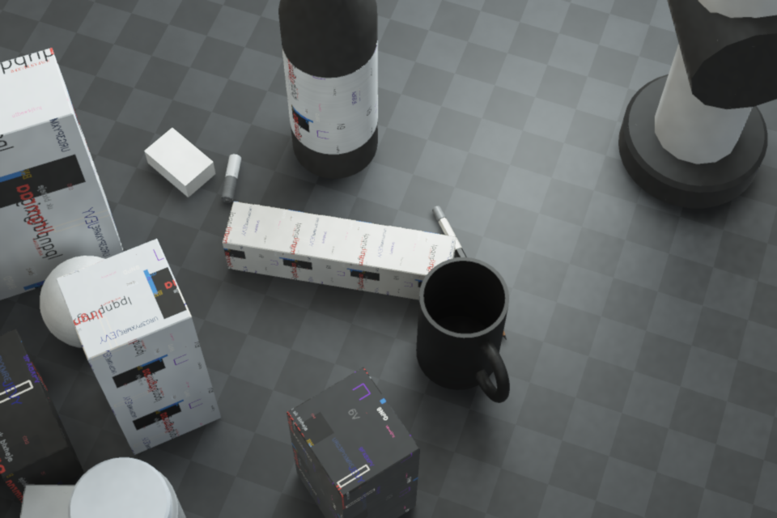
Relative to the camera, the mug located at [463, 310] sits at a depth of 1.08 m.
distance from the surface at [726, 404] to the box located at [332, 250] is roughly 0.34 m
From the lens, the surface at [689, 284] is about 1.11 m away.
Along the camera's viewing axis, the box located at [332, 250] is 1.07 m out.
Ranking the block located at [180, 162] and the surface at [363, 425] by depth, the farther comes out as the block located at [180, 162].
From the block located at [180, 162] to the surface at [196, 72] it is 0.11 m.
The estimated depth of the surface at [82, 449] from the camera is 1.04 m.
